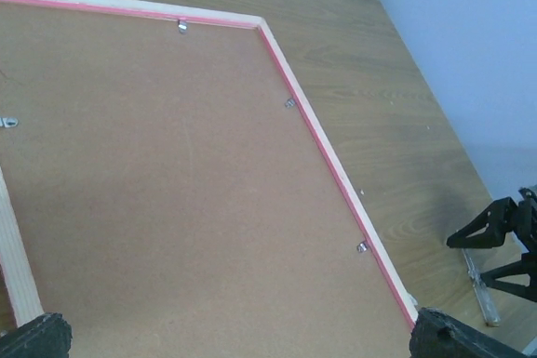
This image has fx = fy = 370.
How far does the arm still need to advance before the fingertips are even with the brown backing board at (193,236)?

18.8 centimeters

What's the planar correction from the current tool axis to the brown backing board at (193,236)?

left: 3.8 centimeters, down: 8.1 centimeters

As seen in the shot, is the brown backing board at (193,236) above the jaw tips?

yes

